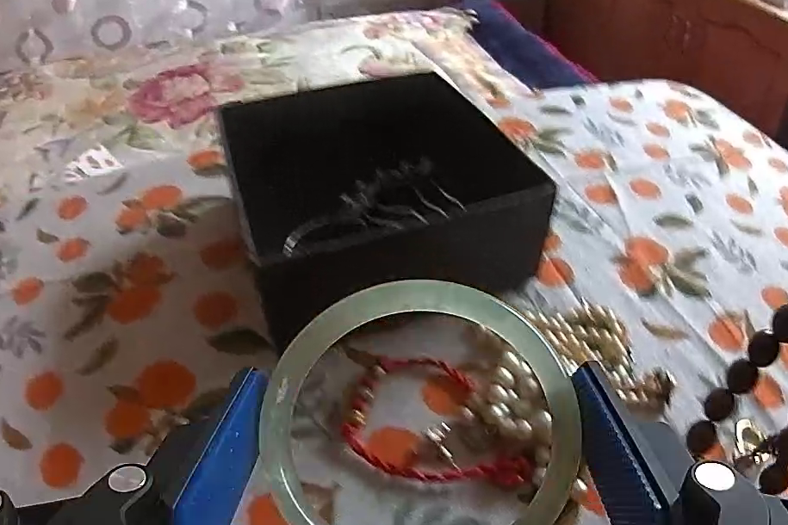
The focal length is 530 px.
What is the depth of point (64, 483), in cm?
15.6
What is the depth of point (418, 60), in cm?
114.7
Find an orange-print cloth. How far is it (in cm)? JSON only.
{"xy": [46, 336], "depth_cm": 20.8}
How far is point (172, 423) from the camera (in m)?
0.184
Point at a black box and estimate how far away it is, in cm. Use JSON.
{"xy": [294, 150], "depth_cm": 28.5}
